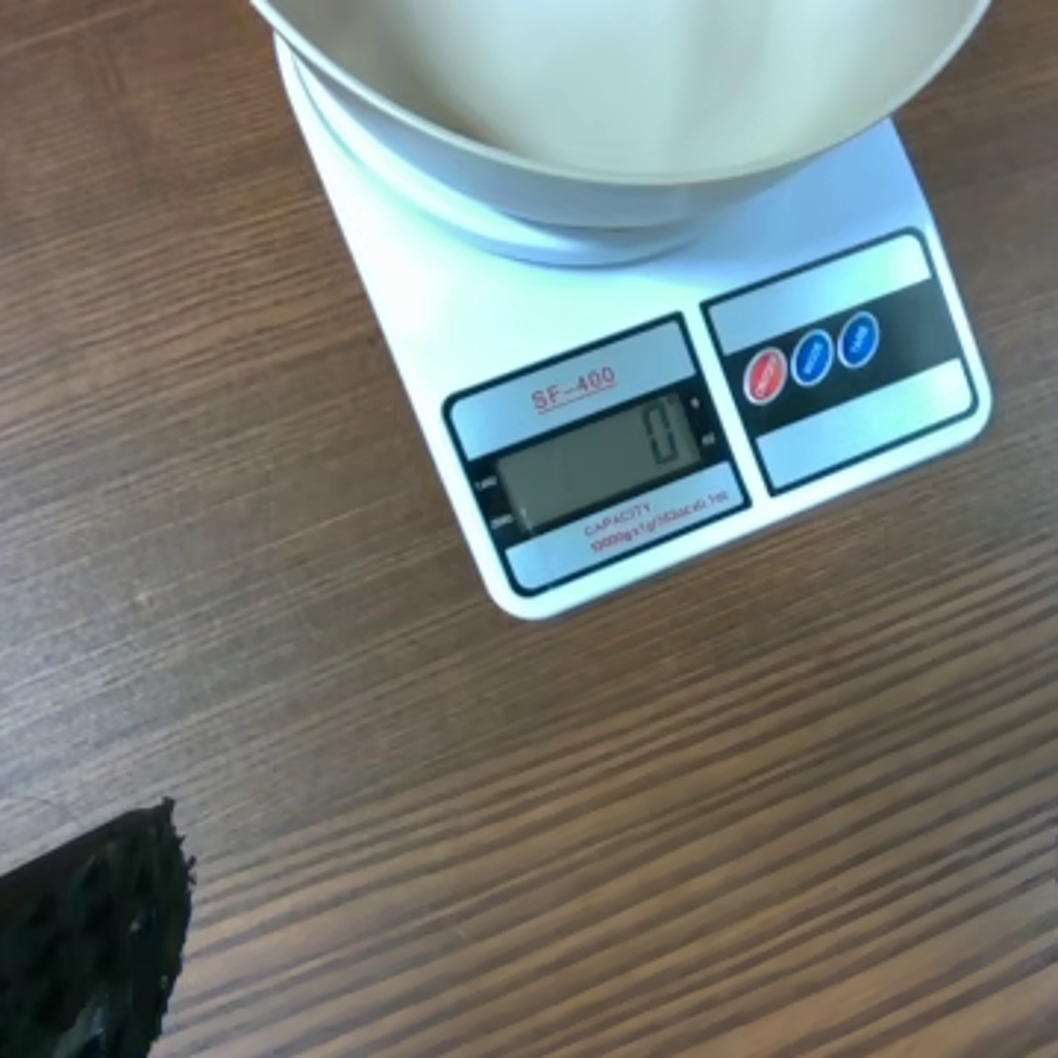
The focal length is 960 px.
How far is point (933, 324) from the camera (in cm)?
26.6
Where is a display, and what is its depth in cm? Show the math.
Position in the image: (627, 451)
Edge pixels: (510, 497), (687, 424)
Apparent span = √((687 - 510)² + (497 - 424)²) = 191 px
Actual span ≈ 5.0 cm
Depth = focal length × actual span / apparent span = 960 × 5.0 / 191 = 25.1 cm
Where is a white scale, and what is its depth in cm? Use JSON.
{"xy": [665, 395], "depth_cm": 25.2}
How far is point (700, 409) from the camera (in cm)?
25.4
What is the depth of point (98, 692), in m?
0.244
